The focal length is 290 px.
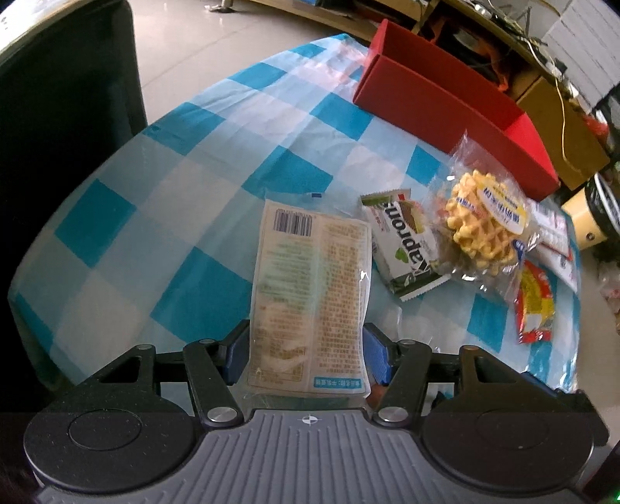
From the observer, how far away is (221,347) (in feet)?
0.35

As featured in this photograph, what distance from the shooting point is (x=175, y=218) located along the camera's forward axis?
0.622 ft

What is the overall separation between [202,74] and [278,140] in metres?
0.61

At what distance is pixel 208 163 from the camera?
21.0 centimetres

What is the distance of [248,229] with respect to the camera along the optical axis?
200 millimetres

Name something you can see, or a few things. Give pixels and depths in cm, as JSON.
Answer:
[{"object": "checked tablecloth", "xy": [155, 216], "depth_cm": 18.6}, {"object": "red box", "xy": [445, 104], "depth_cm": 24.1}]

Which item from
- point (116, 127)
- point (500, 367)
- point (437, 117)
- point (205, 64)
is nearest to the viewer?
point (500, 367)

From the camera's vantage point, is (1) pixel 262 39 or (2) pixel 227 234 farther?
(1) pixel 262 39

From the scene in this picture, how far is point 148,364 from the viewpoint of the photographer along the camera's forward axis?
79mm

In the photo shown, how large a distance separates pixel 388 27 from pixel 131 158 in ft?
1.23

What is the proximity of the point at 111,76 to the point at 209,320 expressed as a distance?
216mm

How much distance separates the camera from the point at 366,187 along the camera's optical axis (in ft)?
0.79

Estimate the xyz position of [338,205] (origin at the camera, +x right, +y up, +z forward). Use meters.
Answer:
(0.023, 0.045, 0.227)

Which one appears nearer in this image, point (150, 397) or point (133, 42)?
point (150, 397)

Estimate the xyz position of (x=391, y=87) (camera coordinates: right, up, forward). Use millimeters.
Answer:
(82, 175, 245)

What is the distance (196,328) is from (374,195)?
6.35 inches

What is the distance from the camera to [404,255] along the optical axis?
20.5 cm

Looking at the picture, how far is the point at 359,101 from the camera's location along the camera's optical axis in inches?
10.71
